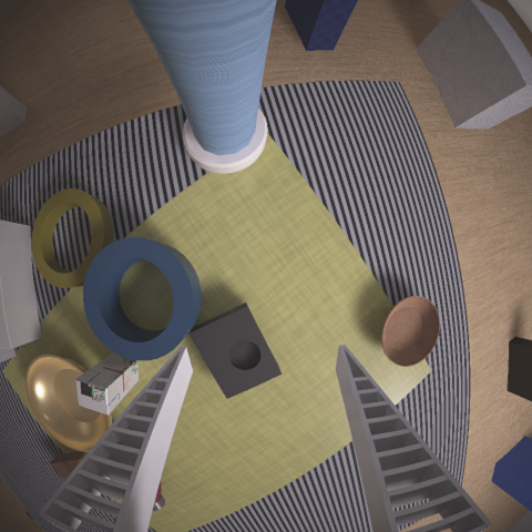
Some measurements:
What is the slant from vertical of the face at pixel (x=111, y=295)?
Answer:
0°
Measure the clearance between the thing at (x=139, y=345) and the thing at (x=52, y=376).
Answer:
5.6 cm
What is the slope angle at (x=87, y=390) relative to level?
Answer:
1°
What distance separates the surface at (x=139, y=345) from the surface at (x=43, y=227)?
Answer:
18.0 cm
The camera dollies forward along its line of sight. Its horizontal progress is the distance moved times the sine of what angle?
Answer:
5°
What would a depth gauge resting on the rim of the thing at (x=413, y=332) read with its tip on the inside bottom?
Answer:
1.8 cm
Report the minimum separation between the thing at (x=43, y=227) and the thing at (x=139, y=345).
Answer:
0.6 cm
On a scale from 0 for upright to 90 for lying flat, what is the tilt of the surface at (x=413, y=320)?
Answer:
90°
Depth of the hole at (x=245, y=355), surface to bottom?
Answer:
0.8 cm
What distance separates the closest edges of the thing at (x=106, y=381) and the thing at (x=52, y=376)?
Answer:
0.9 cm
